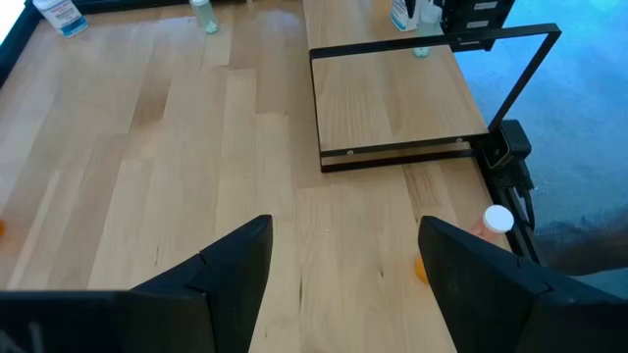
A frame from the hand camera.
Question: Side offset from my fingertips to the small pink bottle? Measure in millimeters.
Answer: 158 to the right

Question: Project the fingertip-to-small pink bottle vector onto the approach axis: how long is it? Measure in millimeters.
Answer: 170

